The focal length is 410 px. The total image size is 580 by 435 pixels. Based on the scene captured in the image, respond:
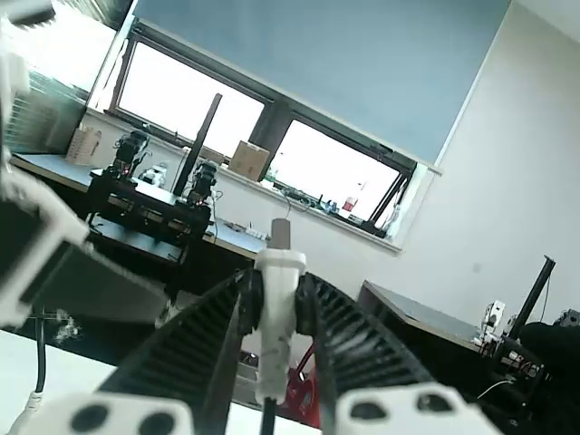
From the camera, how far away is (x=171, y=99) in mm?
2523

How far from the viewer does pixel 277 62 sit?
7.784ft

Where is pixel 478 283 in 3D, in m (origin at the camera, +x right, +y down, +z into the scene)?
(1.168, 0.431, 2.496)

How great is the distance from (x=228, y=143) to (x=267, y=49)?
599 millimetres

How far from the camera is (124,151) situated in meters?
1.55

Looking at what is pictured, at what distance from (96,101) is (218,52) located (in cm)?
75.5

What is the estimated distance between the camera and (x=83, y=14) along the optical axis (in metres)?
1.92

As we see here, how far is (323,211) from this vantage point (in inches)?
99.38

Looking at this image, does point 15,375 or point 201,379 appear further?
point 15,375

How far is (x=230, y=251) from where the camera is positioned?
5.955 feet

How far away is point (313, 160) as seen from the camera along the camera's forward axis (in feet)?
8.55

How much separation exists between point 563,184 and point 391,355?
2.96 m

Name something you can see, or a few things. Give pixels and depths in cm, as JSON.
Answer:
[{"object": "plug", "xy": [279, 270], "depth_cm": 12.9}]

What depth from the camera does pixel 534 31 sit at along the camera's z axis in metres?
2.49

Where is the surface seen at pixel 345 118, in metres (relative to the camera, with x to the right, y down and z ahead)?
(0.358, -0.548, 2.409)

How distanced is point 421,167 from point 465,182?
0.906ft

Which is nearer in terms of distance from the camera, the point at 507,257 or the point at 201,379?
the point at 201,379
